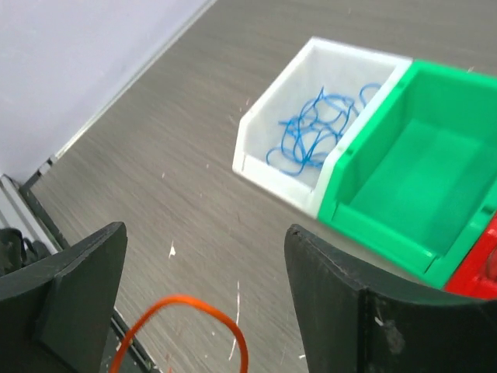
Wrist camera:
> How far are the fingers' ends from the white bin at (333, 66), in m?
The gap is 0.338 m.
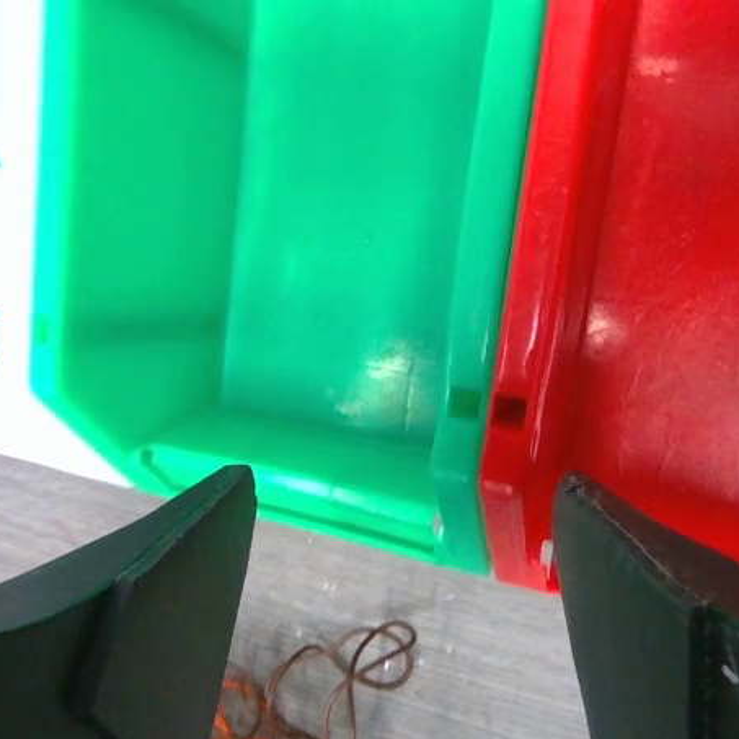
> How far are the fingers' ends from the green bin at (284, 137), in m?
The gap is 0.141 m.
